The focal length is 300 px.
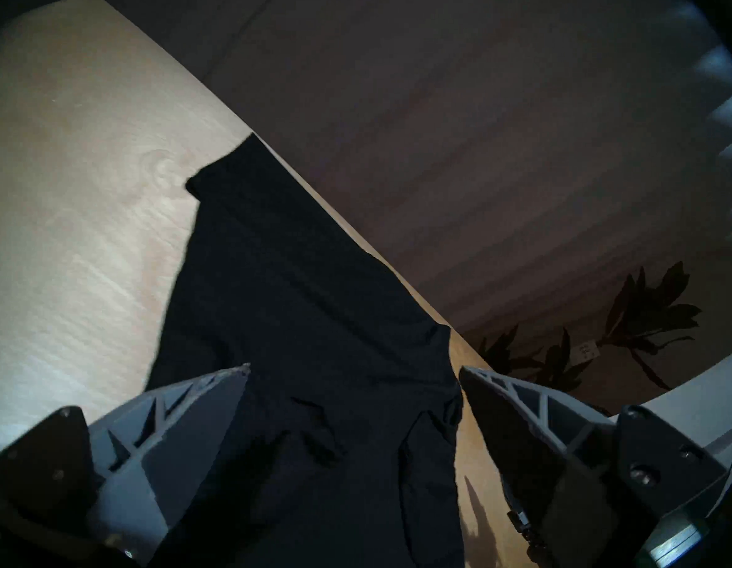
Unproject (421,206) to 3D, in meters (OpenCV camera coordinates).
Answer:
(0.201, -0.278, 1.080)

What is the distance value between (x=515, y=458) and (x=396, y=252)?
1161 millimetres

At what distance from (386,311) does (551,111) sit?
88.5 cm

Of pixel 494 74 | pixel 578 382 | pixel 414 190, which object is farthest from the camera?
pixel 578 382

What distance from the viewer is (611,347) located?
46.09 inches

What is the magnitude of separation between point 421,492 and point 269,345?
0.232 meters

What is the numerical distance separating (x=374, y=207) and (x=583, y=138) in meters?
0.740

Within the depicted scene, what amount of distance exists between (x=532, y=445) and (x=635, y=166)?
1346 millimetres

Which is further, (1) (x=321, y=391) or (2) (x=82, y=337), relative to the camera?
(1) (x=321, y=391)

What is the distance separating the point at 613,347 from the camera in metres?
1.167

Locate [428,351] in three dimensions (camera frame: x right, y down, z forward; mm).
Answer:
(104, 112, 493)

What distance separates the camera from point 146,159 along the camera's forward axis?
0.232m

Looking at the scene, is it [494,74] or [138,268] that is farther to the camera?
[494,74]

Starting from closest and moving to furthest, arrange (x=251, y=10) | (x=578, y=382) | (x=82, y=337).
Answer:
(x=82, y=337), (x=251, y=10), (x=578, y=382)

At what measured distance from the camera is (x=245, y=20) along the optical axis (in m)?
0.671

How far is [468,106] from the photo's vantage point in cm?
85.8

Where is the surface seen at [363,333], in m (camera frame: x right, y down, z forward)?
(-0.003, 0.060, 0.362)

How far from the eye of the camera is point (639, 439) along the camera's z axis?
0.167 ft

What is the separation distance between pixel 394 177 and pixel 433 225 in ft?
0.788

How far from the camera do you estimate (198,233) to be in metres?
0.237

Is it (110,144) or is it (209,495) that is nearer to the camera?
(209,495)

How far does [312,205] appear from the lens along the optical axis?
0.406 meters

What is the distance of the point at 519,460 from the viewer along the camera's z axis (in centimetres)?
7.3
